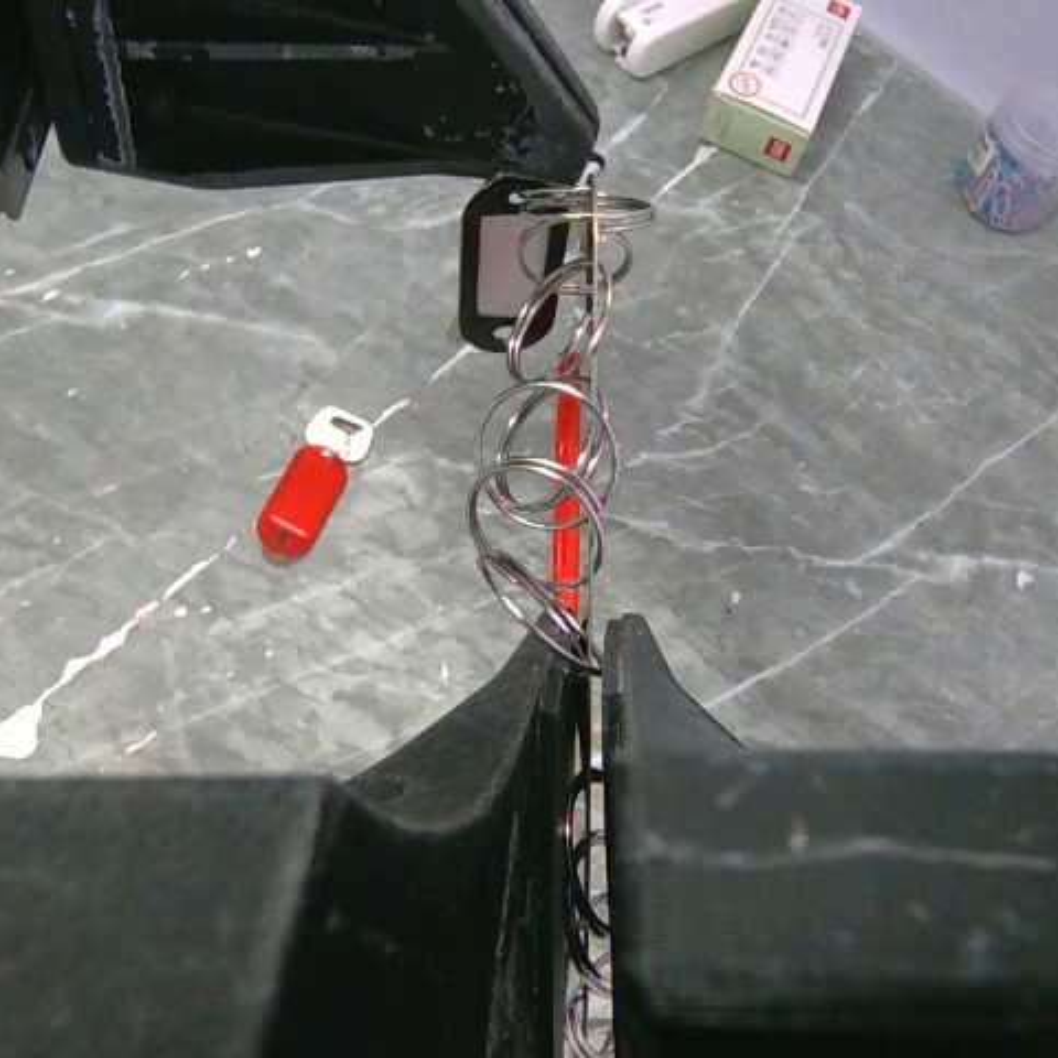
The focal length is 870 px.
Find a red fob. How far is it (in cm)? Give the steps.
Pixel: (309, 490)
Endpoints: (274, 554), (328, 451)
Span in pixels = sqrt((328 - 274)^2 + (554 - 451)^2) = 116 px
Real span ≈ 4.6 cm
Distance from the camera = focal length * real span / span in pixels = 870 * 4.6 / 116 = 34.5 cm
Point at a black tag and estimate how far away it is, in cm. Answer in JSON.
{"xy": [494, 285], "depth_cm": 18.4}
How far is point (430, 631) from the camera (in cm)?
33.4
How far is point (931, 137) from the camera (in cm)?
51.0
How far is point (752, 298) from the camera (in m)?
0.433
